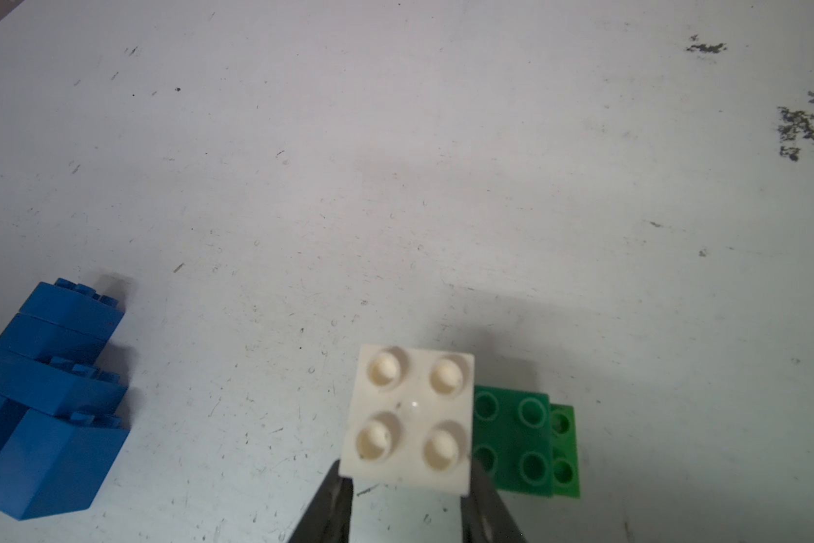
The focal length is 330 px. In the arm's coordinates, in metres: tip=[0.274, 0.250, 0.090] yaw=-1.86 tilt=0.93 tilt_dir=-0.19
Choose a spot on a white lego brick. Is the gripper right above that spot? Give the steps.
White lego brick: pixel (407, 440)
Where the gripper would land: (408, 476)
Error right in the picture ≈ 0.002 m
Error up in the picture ≈ 0.008 m
Picture right, in the arm's axes = (cos(yaw), sin(yaw)) = (cos(-1.86), sin(-1.86)) = (-0.285, -0.958)
Picture up, in the arm's axes = (-sin(yaw), cos(yaw)) = (0.958, -0.285)
Move = error right × picture right + error up × picture up = 0.002 × (-0.285, -0.958) + 0.008 × (0.958, -0.285) = (0.007, -0.004) m
Goal = tip + move = (0.274, 0.250) + (0.007, -0.004) = (0.281, 0.246) m
Length of the move = √(0.007² + (-0.004)²) = 0.008 m
Lined up (within 0.02 m)? 0.008 < 0.02, so yes
